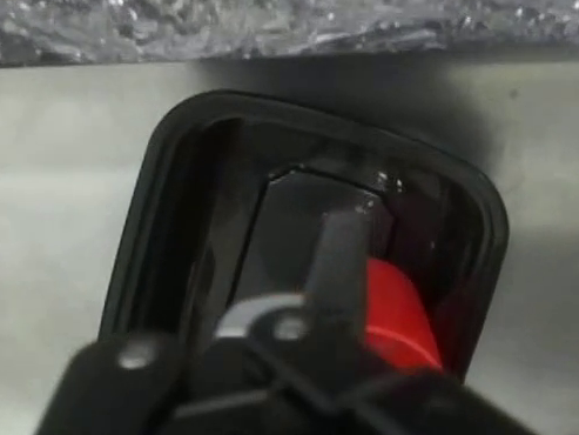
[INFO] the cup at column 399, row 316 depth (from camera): 36.0 centimeters
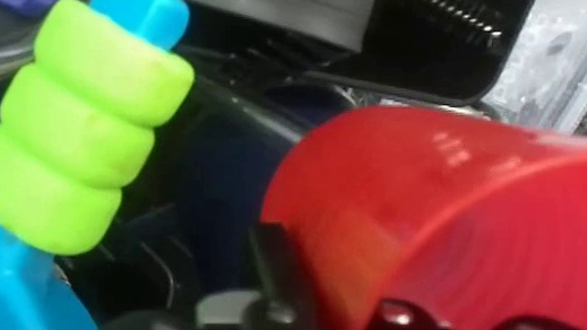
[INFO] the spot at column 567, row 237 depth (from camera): 18.1 centimeters
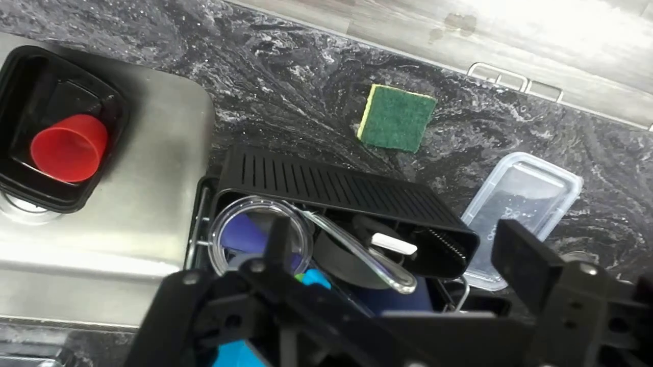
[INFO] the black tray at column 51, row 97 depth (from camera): 52.8 centimeters
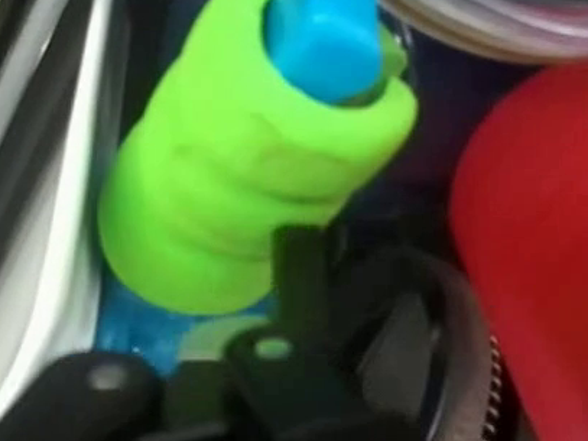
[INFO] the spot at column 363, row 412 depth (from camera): 10.5 centimeters
